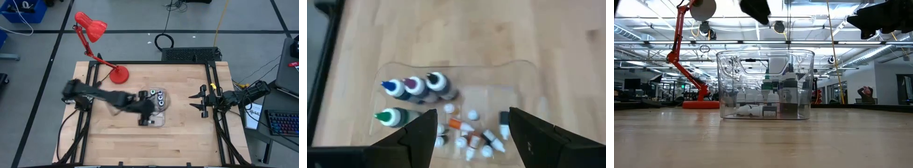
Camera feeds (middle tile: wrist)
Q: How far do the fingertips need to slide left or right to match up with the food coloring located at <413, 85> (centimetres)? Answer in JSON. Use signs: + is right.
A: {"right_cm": -8.0}
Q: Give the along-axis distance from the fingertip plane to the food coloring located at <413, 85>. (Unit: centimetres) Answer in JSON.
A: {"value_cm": 12.8}
